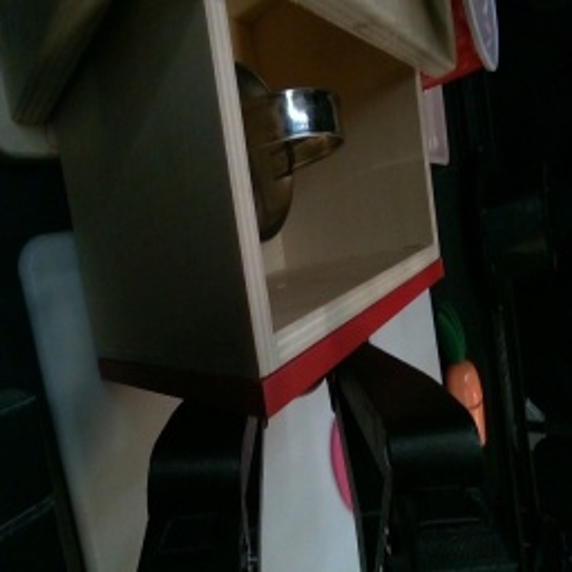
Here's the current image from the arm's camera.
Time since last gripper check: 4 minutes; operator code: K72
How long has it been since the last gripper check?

4 minutes

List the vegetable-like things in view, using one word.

Carrot

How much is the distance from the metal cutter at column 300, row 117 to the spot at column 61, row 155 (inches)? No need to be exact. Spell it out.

three inches

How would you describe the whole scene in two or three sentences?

A black two-jawed gripper reaches in from the bottom edge toward an open wooden box with a red edge. Inside the box are a shiny metal ring and a rounded metal object. White surfaces and a few colourful items lie around the box.

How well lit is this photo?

It is dimly lit, with much of the background lost in dark shadow.

